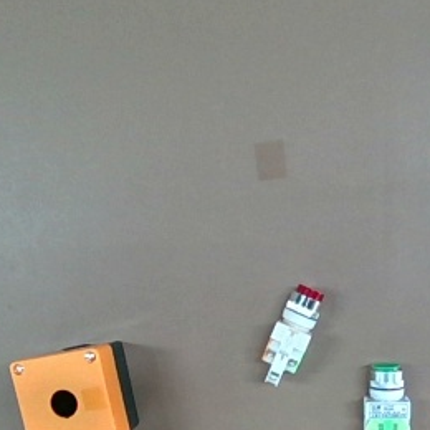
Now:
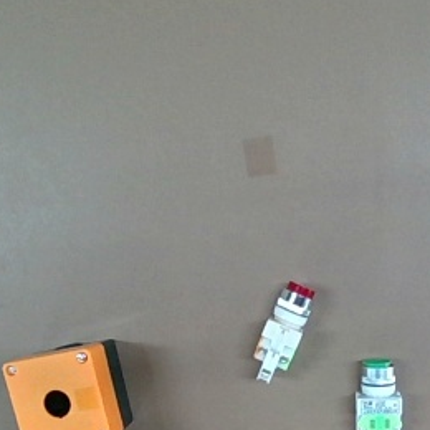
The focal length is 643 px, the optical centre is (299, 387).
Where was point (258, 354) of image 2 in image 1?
[267, 357]
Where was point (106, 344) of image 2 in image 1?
[114, 345]
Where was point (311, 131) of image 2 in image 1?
[322, 136]
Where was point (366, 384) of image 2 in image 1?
[374, 388]
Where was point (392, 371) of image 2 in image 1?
[401, 375]
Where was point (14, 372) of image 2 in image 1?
[21, 372]
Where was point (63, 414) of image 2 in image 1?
[70, 414]
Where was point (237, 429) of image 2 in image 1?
out of view
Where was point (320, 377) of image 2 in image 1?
[327, 382]
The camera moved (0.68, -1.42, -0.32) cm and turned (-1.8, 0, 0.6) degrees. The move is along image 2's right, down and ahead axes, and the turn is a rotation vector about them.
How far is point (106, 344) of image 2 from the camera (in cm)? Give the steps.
In image 1: (114, 345)
Lens distortion: small
With the camera's turn undone = (114, 345) rotated by (1.8, 0, -0.6) degrees = (113, 327)
Disparity in y = 327 - 344 = -17 px
Pixels from centre = 327 - 387 = -60 px
Depth = (focal length * move down - pixels from centre * move ahead) / disparity = (643 * (-1.42) - (-60) * (-0.32)) / (-17) = (-913.06 - 19.2) / (-17) = -932.26 / (-17) = 54.8 cm
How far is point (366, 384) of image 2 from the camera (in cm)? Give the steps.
In image 1: (374, 388)
Lens distortion: small
With the camera's turn undone = (374, 388) rotated by (1.8, 0, -0.6) degrees = (374, 367)
Disparity in y = 367 - 384 = -17 px
Pixels from centre = 367 - 387 = -20 px
Depth = (focal length * move down - pixels from centre * move ahead) / disparity = (643 * (-1.42) - (-20) * (-0.32)) / (-17) = (-913.06 - 6.4) / (-17) = -919.46 / (-17) = 54.1 cm
